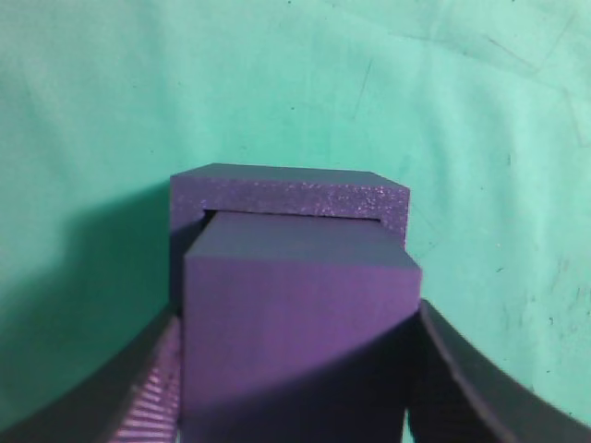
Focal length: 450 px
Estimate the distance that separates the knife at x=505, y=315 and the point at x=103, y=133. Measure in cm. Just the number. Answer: not in view
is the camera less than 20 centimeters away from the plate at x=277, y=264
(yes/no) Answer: no plate visible
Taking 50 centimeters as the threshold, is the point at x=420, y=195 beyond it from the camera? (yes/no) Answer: no
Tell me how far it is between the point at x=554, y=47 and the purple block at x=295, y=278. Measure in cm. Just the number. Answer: 21.2
